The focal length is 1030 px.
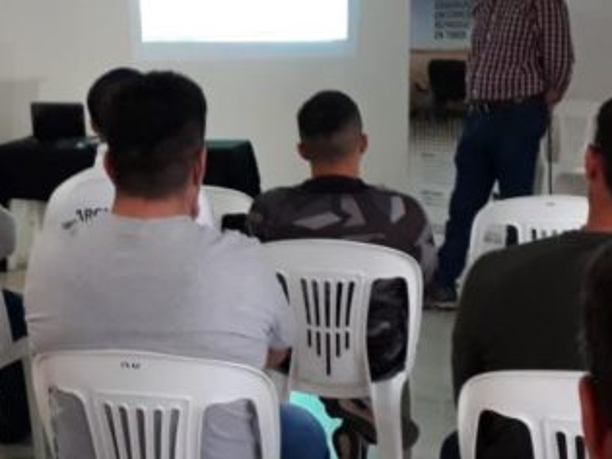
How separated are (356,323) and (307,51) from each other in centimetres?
443

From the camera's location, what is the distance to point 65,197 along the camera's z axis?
325 centimetres

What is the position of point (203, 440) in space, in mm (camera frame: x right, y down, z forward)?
(-186, 378, 1866)

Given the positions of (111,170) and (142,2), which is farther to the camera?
(142,2)

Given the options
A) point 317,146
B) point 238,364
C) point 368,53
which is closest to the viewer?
point 238,364

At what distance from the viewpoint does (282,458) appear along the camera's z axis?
215 centimetres

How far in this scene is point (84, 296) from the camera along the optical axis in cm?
192

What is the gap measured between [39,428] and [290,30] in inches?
165

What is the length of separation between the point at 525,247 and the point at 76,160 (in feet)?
13.3

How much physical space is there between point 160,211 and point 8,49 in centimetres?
582

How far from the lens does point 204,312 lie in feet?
6.25

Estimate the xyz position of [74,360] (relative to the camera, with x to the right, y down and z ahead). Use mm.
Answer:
(-411, 235, 1815)

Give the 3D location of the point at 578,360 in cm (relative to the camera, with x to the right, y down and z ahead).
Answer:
(46, 23, 189)

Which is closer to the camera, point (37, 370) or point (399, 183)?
point (37, 370)

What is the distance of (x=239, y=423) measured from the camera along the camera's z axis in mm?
1899

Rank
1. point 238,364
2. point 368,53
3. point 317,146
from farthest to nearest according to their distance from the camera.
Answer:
point 368,53 → point 317,146 → point 238,364

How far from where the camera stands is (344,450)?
3.08 metres

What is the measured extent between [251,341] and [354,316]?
2.54 ft

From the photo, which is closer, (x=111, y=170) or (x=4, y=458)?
(x=111, y=170)

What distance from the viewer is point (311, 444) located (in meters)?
2.21

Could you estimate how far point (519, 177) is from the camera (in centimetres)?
491

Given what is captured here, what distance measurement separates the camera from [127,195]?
6.51 feet

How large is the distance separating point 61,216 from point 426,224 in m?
1.15
